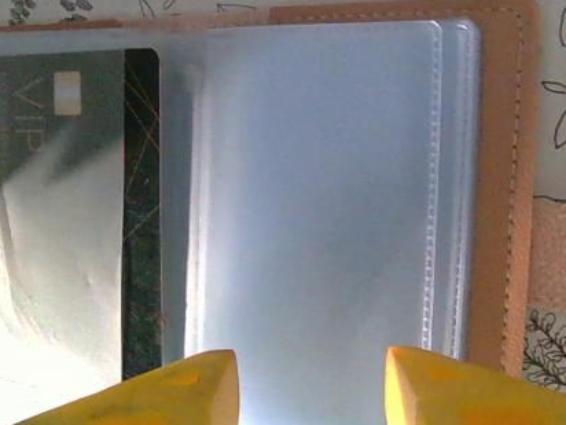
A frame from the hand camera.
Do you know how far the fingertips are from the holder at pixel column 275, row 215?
The separation between the fingertips and the holder at pixel column 275, row 215 measures 3.8 centimeters.
